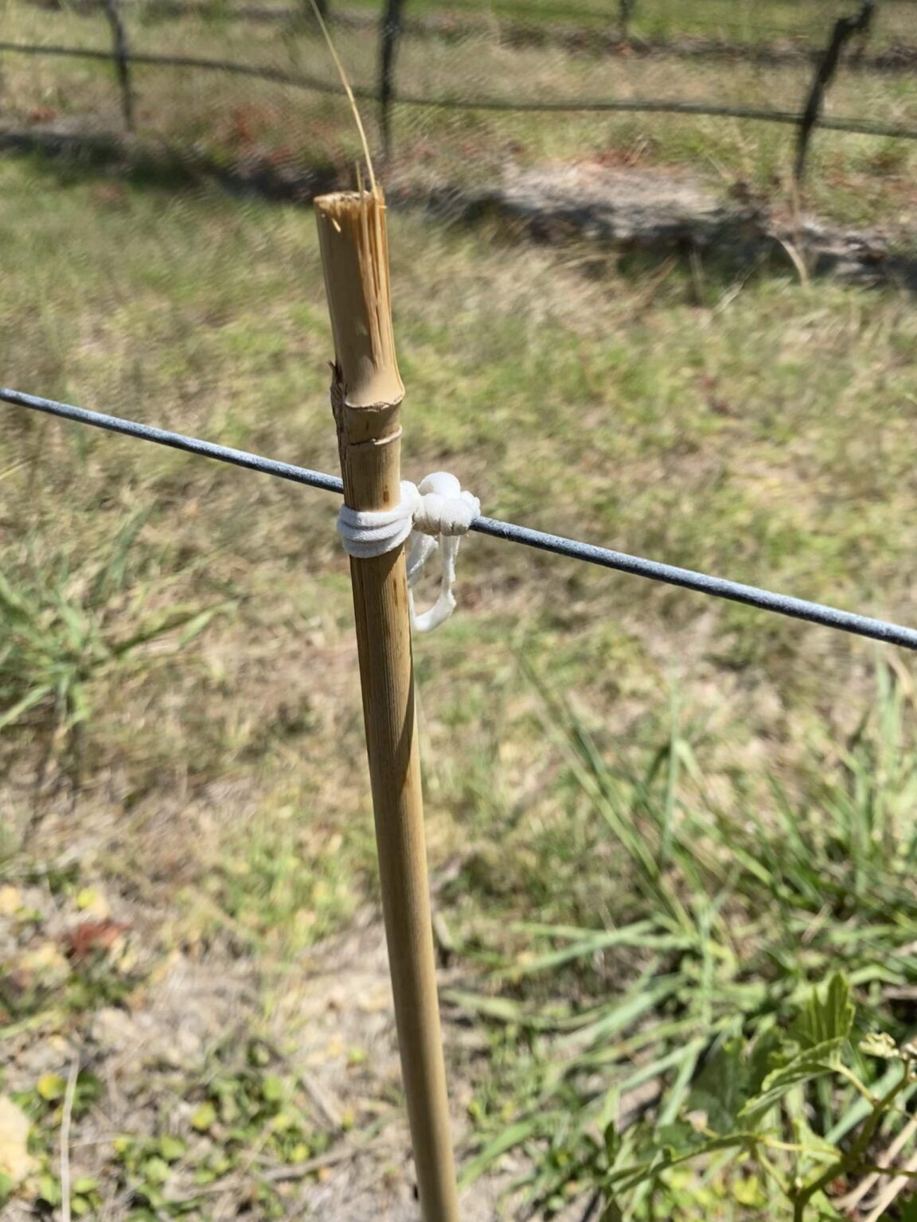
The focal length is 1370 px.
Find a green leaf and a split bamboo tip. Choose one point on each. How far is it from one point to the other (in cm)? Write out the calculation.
Green leaf: at (791, 1078), depth ≈ 52.5 cm
Split bamboo tip: at (360, 297), depth ≈ 35.4 cm
Difference in the image plane ≈ 30.1 cm
Depth difference = 52.5 - 35.4 = 17.1 cm
Total distance = √(difference in the image plane² + depth difference²) = √(30.1² + 17.1²) = 34.6 cm
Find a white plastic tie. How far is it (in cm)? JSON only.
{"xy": [424, 533], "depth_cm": 43.2}
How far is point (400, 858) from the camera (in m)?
0.463
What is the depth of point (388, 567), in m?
0.410
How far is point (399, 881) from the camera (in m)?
0.467
